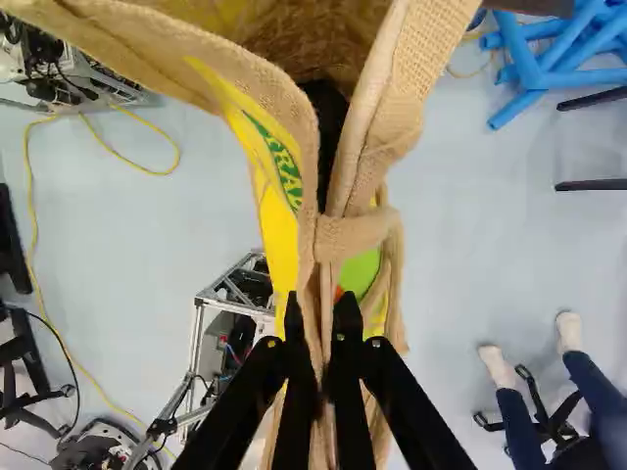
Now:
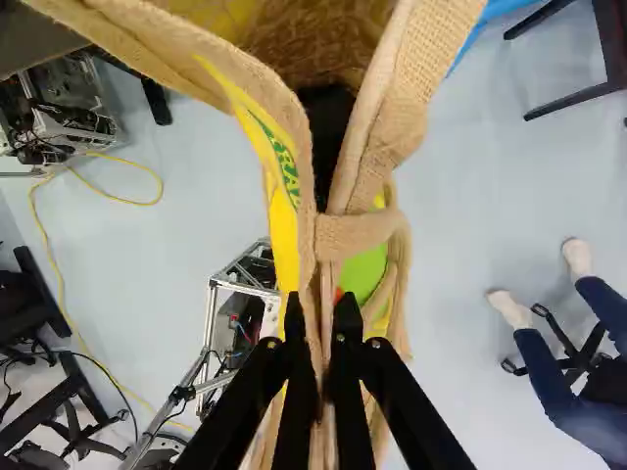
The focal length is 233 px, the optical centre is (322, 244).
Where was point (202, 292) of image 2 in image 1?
[191, 280]
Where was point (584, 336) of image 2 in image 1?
[556, 403]
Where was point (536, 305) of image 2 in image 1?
[520, 365]
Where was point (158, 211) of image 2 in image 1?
[166, 185]
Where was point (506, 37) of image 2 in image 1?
[558, 108]
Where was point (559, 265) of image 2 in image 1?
[550, 332]
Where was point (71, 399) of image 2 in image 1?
[13, 362]
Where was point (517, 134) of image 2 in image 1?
[545, 201]
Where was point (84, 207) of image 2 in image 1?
[84, 159]
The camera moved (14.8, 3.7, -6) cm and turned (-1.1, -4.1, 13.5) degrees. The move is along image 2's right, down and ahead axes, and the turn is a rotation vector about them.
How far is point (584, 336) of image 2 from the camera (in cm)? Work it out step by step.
Match in image 1: (556, 403)
Lens distortion: too large to triangulate
Depth ≈ 129.9 cm
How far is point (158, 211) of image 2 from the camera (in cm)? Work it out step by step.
Match in image 1: (166, 185)
Lens distortion: small
With the camera's turn undone = (166, 185) rotated by (1.1, 4.1, -13.5) degrees = (179, 218)
Shift in x = 179 − 158 = 21 px
Pixels from centre = 179 − 322 = -143 px
Depth = (focal length × move right − pixels from centre × move ahead) / shift = (233 × 14.8 − (-143) × (-6)) / 21 = (3448.4 − 858) / 21 = 2590.4 / 21 = 123.4 cm
